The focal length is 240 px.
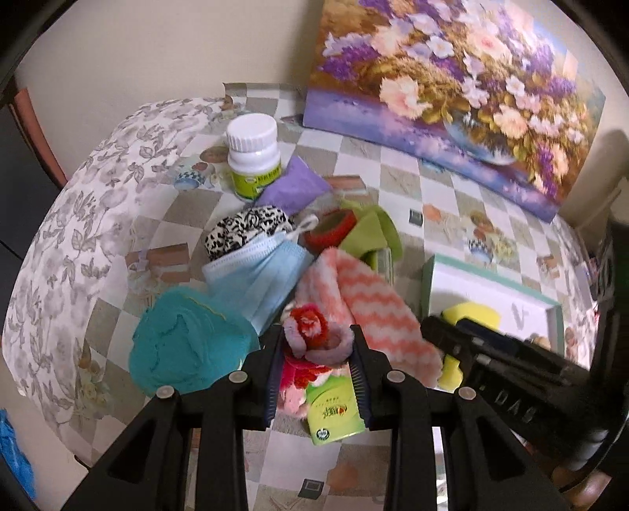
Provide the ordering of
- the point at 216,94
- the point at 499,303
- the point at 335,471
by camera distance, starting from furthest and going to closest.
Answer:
the point at 216,94, the point at 499,303, the point at 335,471

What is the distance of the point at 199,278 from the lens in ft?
0.779

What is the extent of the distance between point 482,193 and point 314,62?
36.4cm

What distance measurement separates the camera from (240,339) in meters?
0.137

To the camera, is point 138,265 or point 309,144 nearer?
point 138,265

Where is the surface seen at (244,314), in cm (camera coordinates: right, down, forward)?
(-5.7, 3.7, 19.1)

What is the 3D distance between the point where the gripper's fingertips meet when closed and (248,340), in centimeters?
4.1

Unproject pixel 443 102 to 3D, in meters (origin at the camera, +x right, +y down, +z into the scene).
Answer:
(0.208, -0.269, 0.275)

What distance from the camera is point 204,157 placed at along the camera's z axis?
316 millimetres

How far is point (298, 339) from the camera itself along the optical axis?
0.098m

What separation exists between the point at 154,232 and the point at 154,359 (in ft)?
0.650

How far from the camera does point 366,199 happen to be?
30.3 centimetres

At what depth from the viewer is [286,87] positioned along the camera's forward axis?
344 millimetres

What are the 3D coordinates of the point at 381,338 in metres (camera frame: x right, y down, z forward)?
(0.051, 0.051, 0.169)

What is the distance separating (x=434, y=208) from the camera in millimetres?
311

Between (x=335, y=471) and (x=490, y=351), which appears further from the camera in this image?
(x=335, y=471)

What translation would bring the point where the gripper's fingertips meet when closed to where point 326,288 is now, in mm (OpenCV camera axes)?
(10, -20, 57)

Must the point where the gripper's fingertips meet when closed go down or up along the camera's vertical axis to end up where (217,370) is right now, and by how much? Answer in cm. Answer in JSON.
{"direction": "down", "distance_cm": 2.5}

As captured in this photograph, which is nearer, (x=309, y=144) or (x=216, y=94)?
(x=309, y=144)

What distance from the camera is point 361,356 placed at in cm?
8.9

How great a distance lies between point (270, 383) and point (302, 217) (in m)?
0.229

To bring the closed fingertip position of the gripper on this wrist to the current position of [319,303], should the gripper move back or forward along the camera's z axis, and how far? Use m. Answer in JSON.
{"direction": "forward", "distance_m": 0.056}

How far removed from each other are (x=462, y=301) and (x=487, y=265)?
0.087 m

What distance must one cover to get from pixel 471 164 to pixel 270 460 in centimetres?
51.7

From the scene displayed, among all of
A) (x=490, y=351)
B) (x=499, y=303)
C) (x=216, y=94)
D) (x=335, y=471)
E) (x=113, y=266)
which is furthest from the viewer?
(x=216, y=94)

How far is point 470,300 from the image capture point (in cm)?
25.3

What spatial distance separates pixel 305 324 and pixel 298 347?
1.1cm
